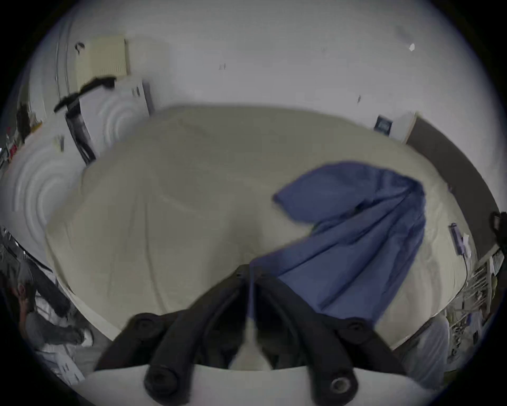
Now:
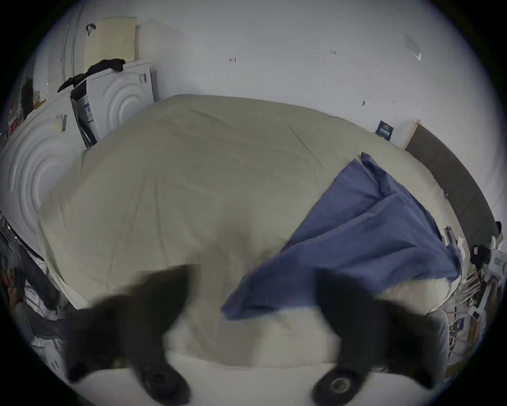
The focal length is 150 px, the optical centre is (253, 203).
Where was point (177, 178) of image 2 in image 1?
[165, 197]
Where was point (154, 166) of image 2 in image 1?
[145, 185]
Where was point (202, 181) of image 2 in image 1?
[188, 200]
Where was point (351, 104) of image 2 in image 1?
[346, 101]
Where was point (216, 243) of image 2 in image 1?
[200, 262]
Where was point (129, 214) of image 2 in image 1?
[123, 234]
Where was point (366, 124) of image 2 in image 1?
[364, 120]
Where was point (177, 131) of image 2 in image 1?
[167, 146]
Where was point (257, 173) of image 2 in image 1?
[242, 187]
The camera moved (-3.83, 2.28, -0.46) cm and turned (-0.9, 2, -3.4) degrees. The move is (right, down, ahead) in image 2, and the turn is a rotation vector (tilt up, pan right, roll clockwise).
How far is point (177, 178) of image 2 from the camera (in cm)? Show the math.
Match in image 1: (165, 197)
Lens distortion: too large to triangulate
Estimated depth ≈ 27.5 cm
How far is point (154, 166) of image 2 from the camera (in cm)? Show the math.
Match in image 1: (145, 185)
Lens distortion: too large to triangulate
Estimated depth ≈ 29.6 cm
